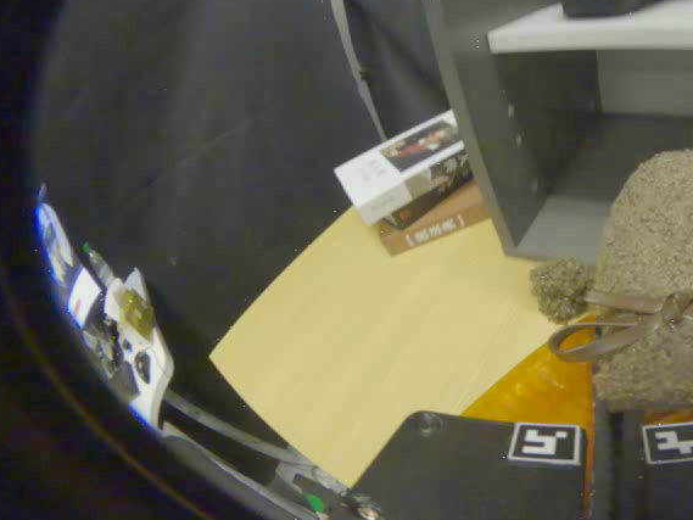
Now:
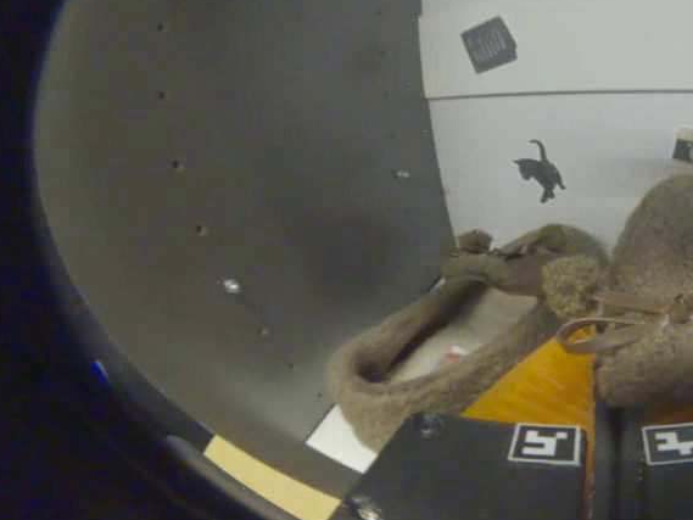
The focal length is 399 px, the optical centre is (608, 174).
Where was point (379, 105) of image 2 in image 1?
out of view
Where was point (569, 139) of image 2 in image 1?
out of view
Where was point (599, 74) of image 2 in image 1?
out of view
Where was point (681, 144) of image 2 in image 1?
out of view
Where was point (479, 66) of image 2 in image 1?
out of view
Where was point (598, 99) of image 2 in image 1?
out of view
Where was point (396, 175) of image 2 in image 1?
out of view
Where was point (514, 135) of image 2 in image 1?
out of view
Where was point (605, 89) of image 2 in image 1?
out of view
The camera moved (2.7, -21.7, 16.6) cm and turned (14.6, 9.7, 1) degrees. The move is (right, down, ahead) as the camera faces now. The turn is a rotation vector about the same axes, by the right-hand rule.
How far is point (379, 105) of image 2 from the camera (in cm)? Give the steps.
In image 1: out of view, so can't triangulate
Estimated depth ≈ 22.8 cm
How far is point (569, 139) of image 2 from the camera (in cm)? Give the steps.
In image 1: out of view, so can't triangulate
Estimated depth ≈ 28.0 cm
